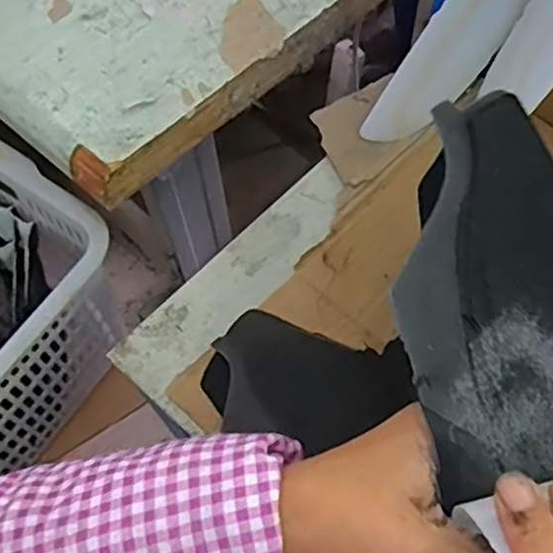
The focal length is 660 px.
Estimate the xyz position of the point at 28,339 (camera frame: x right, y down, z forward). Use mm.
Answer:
(-219, 58, 618)

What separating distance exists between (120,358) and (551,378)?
1.068 ft

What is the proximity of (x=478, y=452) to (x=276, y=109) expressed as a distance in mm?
1160

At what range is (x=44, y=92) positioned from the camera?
1.776 ft

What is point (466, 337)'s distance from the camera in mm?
246

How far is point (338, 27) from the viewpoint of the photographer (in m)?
0.606

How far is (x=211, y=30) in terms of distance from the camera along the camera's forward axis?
1.885 feet

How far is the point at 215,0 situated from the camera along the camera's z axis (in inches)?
23.34

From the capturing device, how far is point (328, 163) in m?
0.565

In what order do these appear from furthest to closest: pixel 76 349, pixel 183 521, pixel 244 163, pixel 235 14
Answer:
pixel 244 163, pixel 76 349, pixel 235 14, pixel 183 521

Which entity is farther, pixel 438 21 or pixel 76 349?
pixel 76 349

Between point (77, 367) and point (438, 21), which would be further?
point (77, 367)

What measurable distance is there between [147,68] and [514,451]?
427 millimetres

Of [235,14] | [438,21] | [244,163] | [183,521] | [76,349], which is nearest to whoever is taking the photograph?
[183,521]

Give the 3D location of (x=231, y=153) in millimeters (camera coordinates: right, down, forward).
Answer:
(-87, -251, 1386)

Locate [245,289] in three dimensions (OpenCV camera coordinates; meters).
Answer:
(-0.022, 0.011, 0.517)

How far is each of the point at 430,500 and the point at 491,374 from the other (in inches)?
2.17

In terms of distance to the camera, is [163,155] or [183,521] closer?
[183,521]

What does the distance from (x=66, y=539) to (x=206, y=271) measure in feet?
0.912

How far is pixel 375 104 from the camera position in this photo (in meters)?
0.550

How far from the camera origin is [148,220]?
1049mm

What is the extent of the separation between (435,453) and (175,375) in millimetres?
268

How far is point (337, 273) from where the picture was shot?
0.509m
